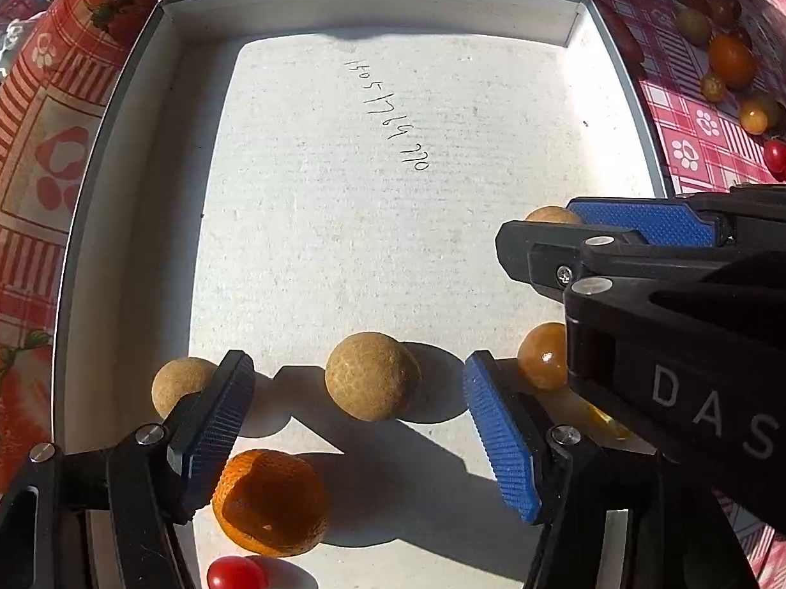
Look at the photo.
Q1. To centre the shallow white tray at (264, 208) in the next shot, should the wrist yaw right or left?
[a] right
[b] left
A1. [b]

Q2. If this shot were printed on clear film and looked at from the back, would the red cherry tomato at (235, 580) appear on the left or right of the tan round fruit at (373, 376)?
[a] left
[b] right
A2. [b]

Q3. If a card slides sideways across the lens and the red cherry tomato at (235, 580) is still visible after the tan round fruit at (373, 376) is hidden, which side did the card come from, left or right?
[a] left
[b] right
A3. [b]

